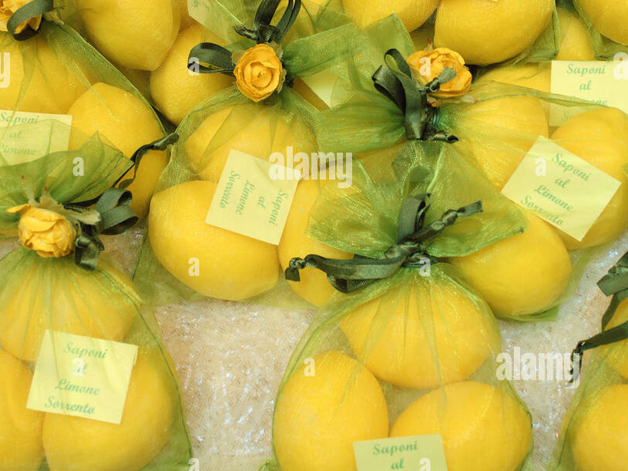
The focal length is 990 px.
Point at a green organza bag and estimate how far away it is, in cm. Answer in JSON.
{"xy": [397, 338], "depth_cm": 50.7}
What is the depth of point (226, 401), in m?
0.567
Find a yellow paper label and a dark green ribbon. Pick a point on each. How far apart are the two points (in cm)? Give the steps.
Yellow paper label: at (561, 187), depth ≈ 53.4 cm
Dark green ribbon: at (394, 254), depth ≈ 51.6 cm
Offset in the image plane ≈ 9.8 cm
Depth offset = 53.4 - 51.6 = 1.8 cm
Total distance = √(offset in the image plane² + depth offset²) = √(9.8² + 1.8²) = 10.0 cm
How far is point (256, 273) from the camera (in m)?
0.566
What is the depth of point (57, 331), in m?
0.519
